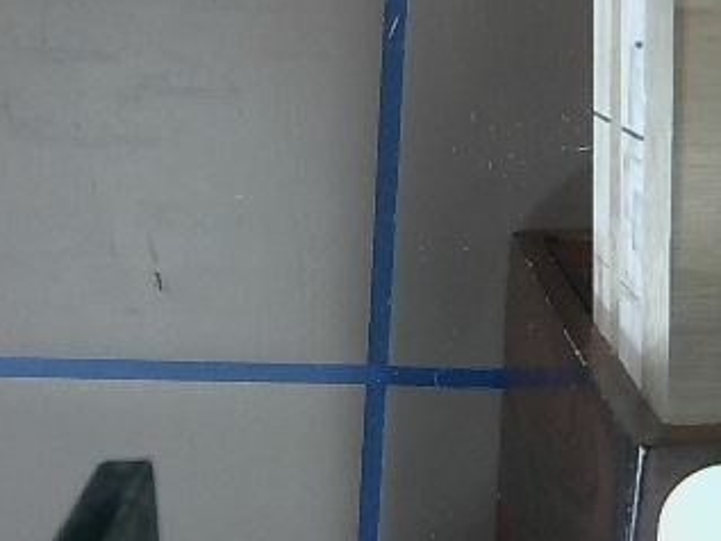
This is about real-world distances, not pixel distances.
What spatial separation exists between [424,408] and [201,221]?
0.137 metres

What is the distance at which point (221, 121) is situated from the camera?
46.7 cm

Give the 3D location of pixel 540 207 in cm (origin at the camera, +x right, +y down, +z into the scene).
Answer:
(8.2, -2.8, 48.0)

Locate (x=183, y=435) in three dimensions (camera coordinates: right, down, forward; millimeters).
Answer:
(-84, 78, 512)

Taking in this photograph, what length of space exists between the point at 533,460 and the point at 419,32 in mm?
186

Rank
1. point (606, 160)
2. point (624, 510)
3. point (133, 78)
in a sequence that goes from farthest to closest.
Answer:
point (133, 78) → point (606, 160) → point (624, 510)

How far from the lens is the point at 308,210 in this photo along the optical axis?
0.479 meters

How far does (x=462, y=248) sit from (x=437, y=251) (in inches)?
0.45

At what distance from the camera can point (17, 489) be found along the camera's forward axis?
20.45 inches

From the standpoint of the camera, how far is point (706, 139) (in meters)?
0.346

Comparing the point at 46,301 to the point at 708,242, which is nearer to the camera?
the point at 708,242

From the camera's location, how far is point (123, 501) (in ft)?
0.437

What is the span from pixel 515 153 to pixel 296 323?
0.418 feet

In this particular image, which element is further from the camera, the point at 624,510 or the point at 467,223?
the point at 467,223

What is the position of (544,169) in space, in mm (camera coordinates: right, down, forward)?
(83, -46, 475)

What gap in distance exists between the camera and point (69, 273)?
487 millimetres

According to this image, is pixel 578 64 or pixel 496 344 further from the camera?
pixel 496 344

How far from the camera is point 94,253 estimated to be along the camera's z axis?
1.588 ft

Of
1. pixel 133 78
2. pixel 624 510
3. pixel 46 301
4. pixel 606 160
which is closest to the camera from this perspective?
pixel 624 510

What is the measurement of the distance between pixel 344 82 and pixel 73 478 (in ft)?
0.753

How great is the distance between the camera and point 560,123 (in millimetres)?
469

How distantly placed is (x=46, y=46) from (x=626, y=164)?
0.264 m

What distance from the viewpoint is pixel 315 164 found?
1.552ft
